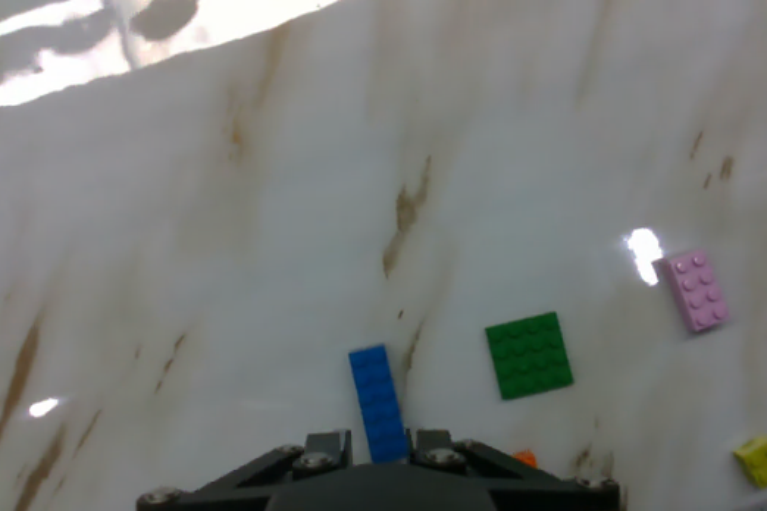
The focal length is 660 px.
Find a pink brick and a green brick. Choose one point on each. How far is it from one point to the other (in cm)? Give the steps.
Pink brick: pixel (685, 269), depth: about 28.6 cm
Green brick: pixel (525, 342), depth: about 29.1 cm
Gap across the image: about 7.5 cm
Depth gap = 29.1 - 28.6 = 0.5 cm
Distance = sqrt(gap across the image^2 + depth gap^2) = sqrt(7.5^2 + 0.5^2) = 7.5 cm
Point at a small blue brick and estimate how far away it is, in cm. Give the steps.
Position in the image: (378, 401)
Edges: (361, 408), (397, 400)
Size in the image = sqrt((397 - 361)^2 + (408 - 400)^2) = 37 px
Real size: about 1.6 cm
Depth = focal length * real size / size in the image = 660 * 1.6 / 37 = 28.5 cm
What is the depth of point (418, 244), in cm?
29.3
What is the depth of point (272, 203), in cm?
29.2
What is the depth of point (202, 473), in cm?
28.7
